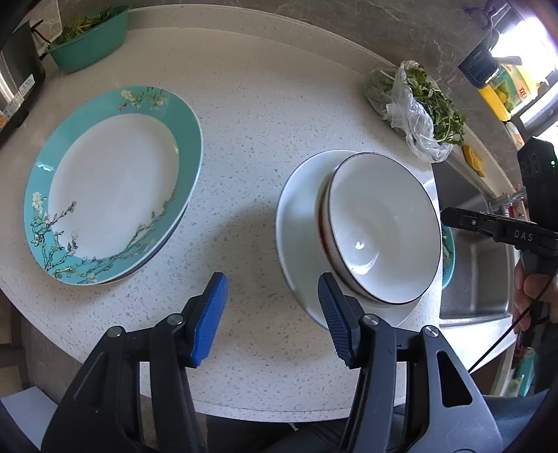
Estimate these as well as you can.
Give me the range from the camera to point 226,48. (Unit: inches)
about 14.0 in

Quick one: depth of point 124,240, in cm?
about 18.8 cm

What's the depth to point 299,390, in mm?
about 210 mm

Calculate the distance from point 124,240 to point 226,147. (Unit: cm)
about 17.7 cm

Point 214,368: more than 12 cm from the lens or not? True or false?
true

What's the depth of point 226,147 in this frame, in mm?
about 277 mm

